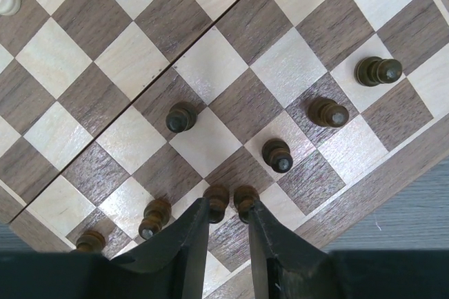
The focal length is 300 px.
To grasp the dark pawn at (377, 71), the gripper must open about 13 millimetres.
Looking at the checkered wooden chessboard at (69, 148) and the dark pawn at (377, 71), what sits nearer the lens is the dark pawn.
